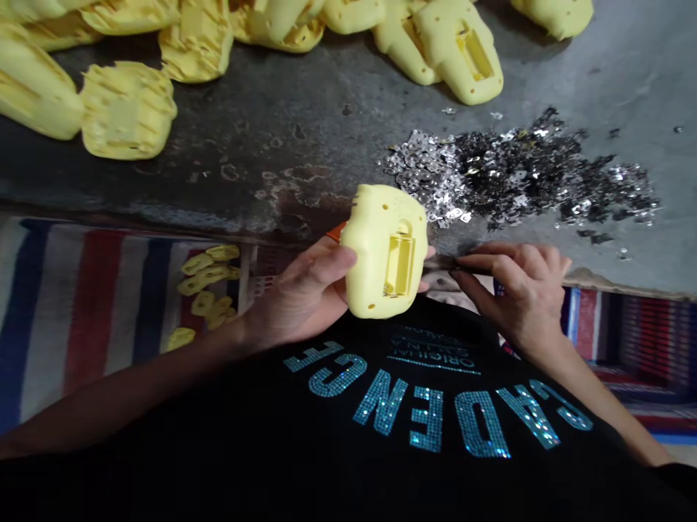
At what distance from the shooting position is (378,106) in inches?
9.42

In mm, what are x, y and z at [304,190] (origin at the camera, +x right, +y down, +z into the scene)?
(-41, -91, 240)

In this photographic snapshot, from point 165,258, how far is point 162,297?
17.9 cm

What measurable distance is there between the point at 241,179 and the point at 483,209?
0.784 ft

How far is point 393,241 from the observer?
0.514ft

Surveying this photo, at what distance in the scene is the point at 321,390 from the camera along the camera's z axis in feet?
0.447

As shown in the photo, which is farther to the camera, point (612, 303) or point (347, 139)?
point (612, 303)

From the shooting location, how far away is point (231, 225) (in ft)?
0.809

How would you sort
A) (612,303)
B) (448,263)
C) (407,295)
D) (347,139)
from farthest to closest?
(612,303)
(347,139)
(448,263)
(407,295)

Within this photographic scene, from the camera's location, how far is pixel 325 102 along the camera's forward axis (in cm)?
24.5

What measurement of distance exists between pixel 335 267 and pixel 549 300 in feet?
0.529

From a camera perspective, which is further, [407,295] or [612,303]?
[612,303]

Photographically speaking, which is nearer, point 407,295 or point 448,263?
point 407,295

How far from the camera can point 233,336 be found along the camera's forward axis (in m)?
0.187

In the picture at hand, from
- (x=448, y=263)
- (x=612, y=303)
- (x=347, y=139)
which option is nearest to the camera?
(x=448, y=263)

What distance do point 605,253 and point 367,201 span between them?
26.6cm

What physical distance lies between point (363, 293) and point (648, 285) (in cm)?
31.4

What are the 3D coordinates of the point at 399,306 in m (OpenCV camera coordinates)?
(0.036, 0.042, 0.158)

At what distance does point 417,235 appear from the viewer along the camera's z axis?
0.163m

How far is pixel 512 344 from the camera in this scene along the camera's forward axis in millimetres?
181

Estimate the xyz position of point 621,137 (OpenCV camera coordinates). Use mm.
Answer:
(298, -182, 201)

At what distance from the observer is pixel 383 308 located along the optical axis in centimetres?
14.9

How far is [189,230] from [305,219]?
0.350 ft
